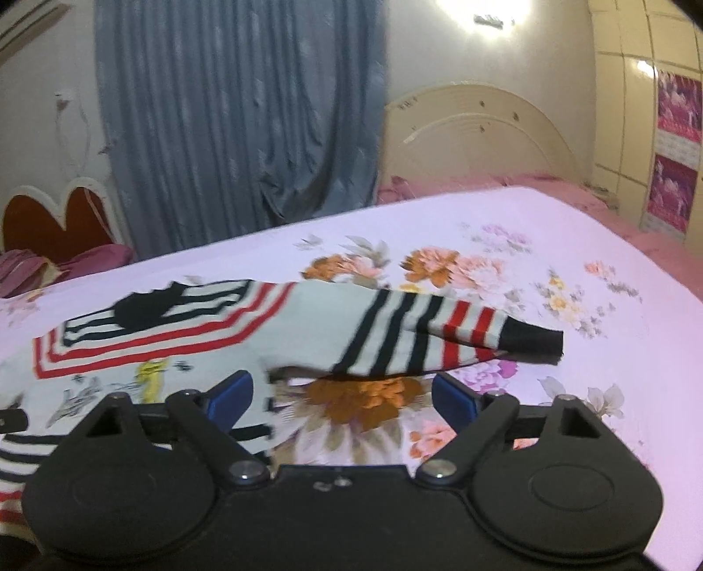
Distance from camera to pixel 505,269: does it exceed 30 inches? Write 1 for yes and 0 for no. 0
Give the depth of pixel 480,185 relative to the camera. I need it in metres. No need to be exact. Around 1.66 metres
